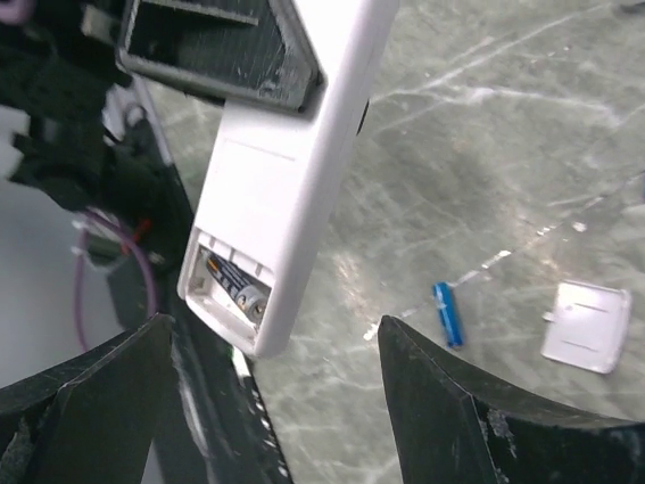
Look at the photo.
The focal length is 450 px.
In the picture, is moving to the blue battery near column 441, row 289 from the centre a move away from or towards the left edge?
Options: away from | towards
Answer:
away from
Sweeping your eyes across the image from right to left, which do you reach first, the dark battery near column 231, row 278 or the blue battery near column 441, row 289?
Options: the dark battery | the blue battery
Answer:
the blue battery
